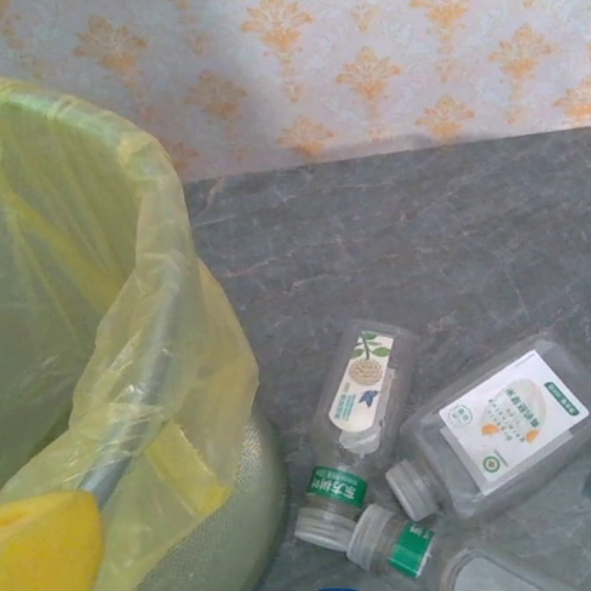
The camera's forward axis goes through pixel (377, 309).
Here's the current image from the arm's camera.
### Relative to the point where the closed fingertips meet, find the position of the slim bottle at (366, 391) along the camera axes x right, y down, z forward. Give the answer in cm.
(-0.8, 2.4, 30.5)

